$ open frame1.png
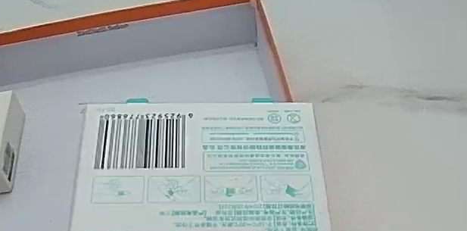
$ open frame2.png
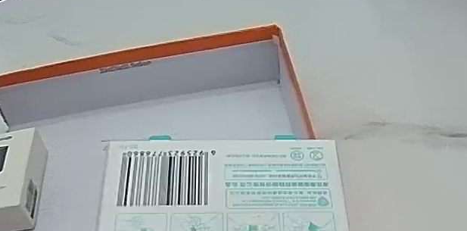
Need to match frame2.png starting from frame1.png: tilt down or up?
up
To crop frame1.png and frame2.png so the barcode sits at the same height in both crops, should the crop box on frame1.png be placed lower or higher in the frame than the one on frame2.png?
higher
